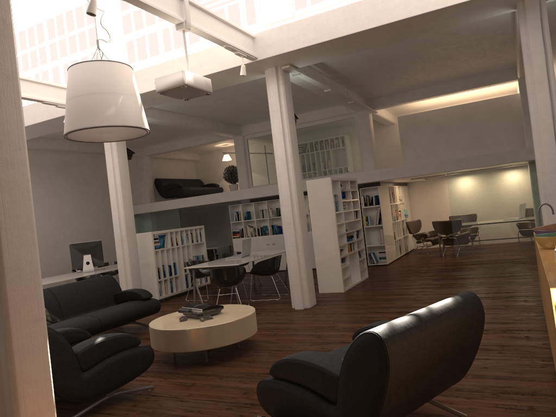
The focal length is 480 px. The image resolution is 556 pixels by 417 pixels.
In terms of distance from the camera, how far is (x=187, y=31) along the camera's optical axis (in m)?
7.39

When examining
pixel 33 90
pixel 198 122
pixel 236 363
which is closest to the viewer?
pixel 236 363

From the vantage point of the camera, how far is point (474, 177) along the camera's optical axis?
1376 centimetres

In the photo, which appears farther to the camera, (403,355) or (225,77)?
(225,77)

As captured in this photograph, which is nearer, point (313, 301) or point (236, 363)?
point (236, 363)

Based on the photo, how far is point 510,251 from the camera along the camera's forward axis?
1343 centimetres

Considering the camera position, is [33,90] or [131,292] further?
[33,90]

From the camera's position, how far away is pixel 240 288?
545 inches

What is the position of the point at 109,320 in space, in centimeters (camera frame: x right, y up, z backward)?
(-297, -198, -851)

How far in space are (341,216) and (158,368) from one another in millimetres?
6298

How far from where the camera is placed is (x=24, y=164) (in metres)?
4.48

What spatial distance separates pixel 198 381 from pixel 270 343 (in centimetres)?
168

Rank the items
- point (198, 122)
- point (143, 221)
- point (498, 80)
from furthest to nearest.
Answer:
point (143, 221), point (198, 122), point (498, 80)

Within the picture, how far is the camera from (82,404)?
576 cm

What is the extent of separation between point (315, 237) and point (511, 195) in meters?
5.99

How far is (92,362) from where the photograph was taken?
533 centimetres

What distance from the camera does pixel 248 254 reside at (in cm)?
1325

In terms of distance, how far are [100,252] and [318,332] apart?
28.5 feet

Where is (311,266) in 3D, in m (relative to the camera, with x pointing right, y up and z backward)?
(0.70, -1.22, -10.14)

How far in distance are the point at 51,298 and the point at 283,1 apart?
295 inches

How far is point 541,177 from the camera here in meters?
7.87

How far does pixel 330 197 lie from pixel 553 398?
23.7 feet

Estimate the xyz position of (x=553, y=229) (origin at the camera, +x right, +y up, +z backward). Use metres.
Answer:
(3.35, -0.25, -5.86)
